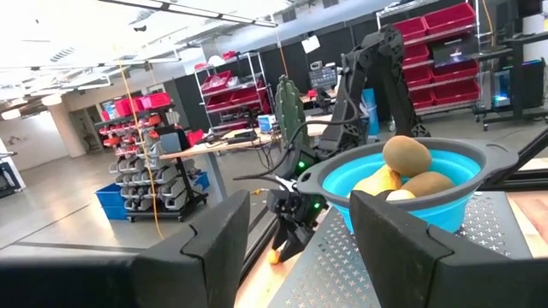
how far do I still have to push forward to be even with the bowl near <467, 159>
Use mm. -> 216 mm
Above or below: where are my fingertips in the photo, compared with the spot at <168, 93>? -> Below
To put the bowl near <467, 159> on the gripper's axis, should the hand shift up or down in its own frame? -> Down
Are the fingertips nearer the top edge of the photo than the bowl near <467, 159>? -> No
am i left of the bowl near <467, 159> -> Yes
